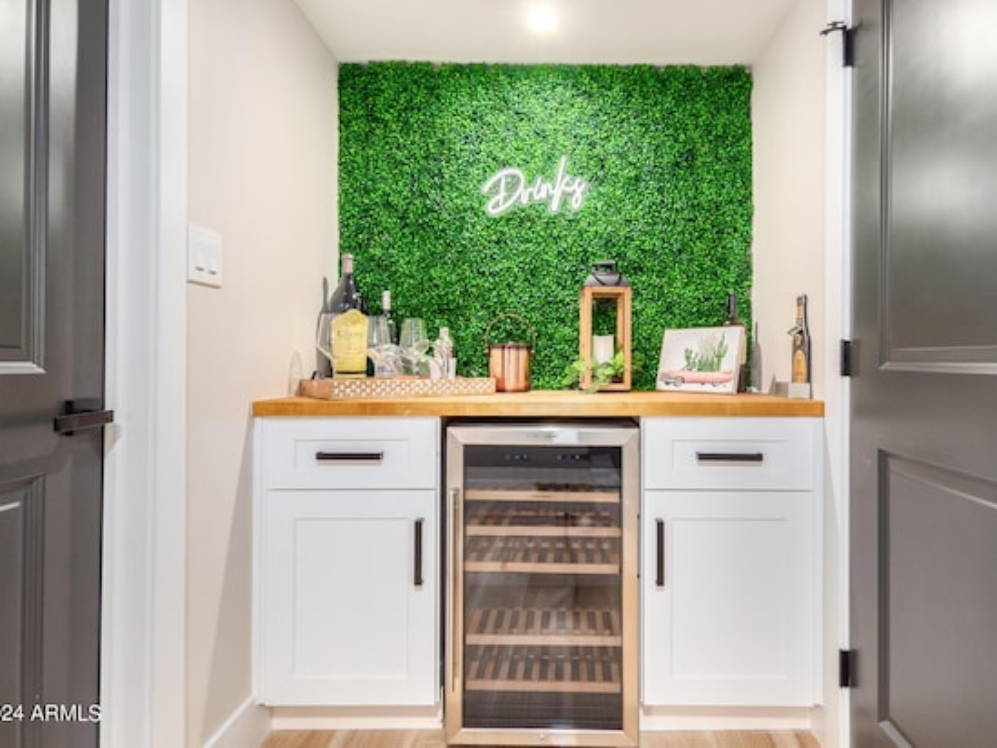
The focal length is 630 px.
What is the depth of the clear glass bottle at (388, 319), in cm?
244.1
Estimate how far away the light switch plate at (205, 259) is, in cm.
152.4
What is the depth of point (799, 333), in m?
1.937
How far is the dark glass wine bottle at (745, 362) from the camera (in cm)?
243.9
